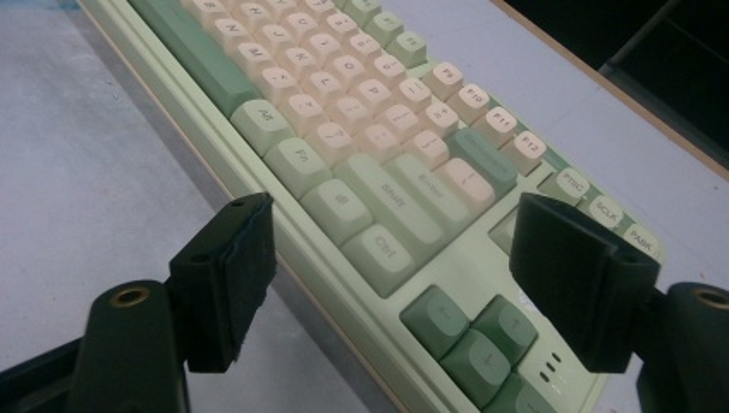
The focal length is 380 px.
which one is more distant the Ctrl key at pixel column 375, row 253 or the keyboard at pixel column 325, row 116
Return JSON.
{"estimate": "keyboard"}
